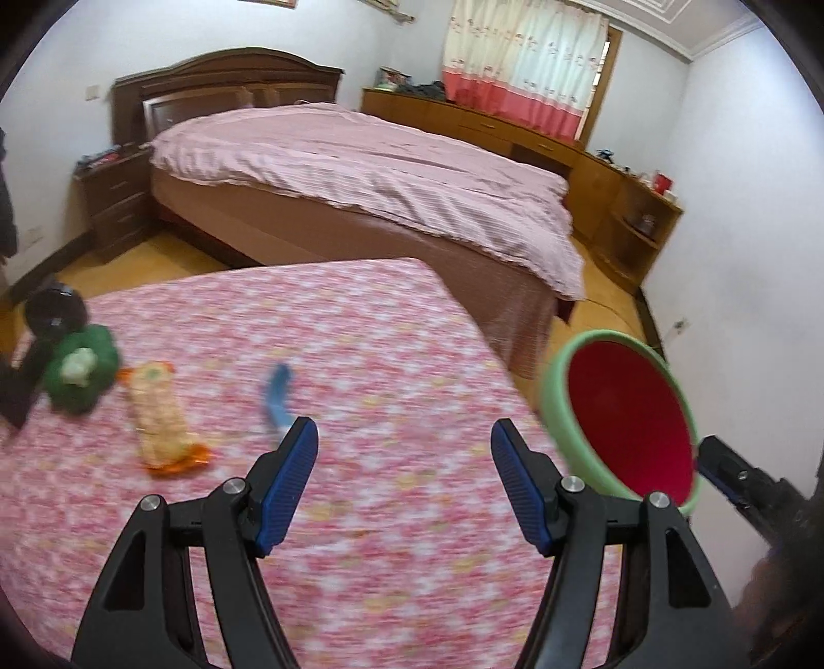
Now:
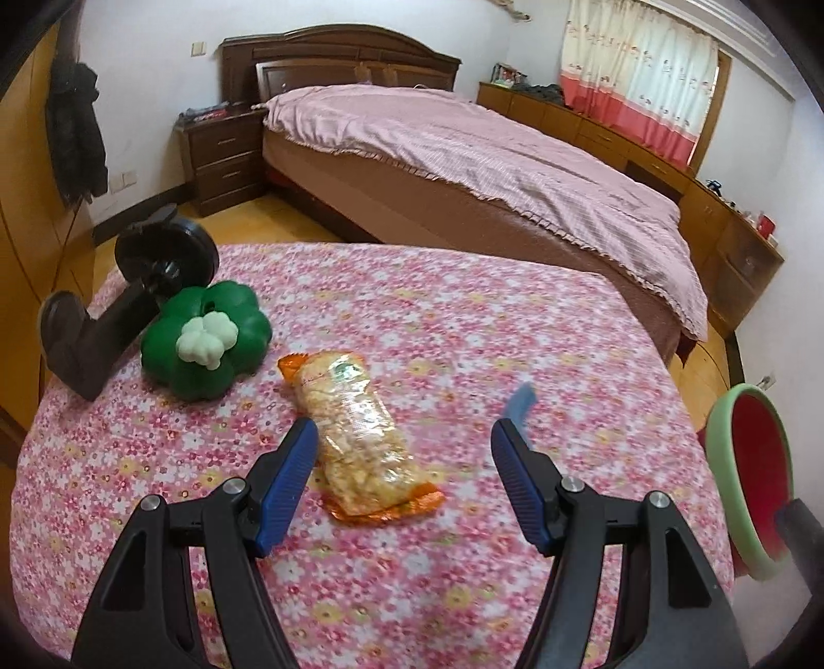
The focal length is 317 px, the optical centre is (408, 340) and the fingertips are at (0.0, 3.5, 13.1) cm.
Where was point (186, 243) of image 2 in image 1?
[65, 301]
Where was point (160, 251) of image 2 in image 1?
[50, 311]
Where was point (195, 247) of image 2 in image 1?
[72, 304]
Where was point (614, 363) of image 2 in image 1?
[404, 335]
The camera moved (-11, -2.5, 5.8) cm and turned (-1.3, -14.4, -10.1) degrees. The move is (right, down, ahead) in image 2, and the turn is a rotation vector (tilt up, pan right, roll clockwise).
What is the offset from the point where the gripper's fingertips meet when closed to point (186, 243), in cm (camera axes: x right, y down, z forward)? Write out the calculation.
In image 1: (65, 301)
Lens distortion: too large to triangulate
Estimated depth ≈ 17.7 cm
Right of the camera ≈ -15.7 cm
Down from the camera ≈ -6.9 cm
Offset = (right, down, depth) - fingertips = (-15.7, -6.9, 17.7) - (0.0, 3.5, 13.1) = (-15.7, -10.4, 4.6) cm
Between the fingers? no
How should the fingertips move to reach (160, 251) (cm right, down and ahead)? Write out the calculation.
In image 1: (50, 311)
Lens distortion: too large to triangulate
Estimated depth ≈ 17.3 cm
Right of the camera ≈ -18.2 cm
Down from the camera ≈ -6.5 cm
Offset = (right, down, depth) - fingertips = (-18.2, -6.5, 17.3) - (0.0, 3.5, 13.1) = (-18.2, -10.0, 4.2) cm
Between the fingers? no
